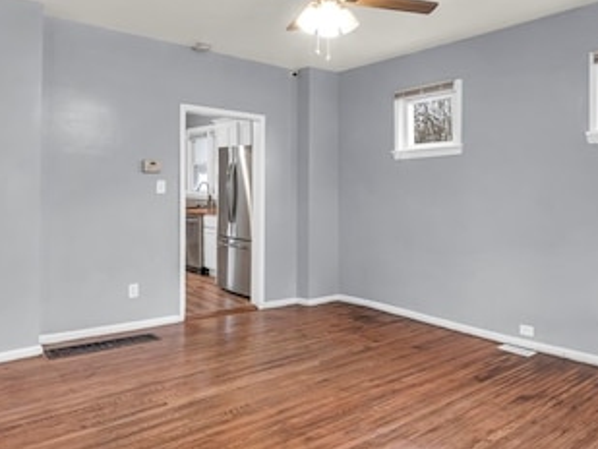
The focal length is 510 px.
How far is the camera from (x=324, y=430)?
112 inches

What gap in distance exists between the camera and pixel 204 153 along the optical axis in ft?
30.5

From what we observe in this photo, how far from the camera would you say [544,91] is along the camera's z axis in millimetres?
3810

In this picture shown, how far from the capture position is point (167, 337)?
4.77 meters

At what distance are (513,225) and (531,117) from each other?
921 millimetres

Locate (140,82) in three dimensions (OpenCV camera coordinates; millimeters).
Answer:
(-1414, -1339, 4947)

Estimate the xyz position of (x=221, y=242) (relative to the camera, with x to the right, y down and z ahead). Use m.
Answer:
(-0.92, 0.20, 6.85)

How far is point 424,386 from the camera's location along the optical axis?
3410 mm

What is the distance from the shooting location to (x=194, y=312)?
5.67 metres

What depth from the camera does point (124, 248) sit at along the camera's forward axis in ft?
16.4

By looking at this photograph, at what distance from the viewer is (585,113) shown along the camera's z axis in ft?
11.6

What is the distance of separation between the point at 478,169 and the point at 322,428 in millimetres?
2650

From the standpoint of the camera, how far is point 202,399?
11.1ft

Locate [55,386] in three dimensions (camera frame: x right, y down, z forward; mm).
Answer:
(-1522, 1021, 3716)

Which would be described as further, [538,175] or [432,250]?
[432,250]

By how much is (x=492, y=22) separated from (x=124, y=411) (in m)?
3.86

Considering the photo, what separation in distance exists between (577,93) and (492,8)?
93 centimetres

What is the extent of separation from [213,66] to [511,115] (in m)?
3.01

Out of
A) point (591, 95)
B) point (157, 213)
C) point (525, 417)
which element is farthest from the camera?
point (157, 213)

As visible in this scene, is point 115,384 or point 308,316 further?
point 308,316

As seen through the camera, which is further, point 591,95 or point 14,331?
point 14,331

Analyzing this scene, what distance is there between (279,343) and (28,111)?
2.64 meters

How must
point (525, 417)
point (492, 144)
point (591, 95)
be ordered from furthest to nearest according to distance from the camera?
point (492, 144), point (591, 95), point (525, 417)
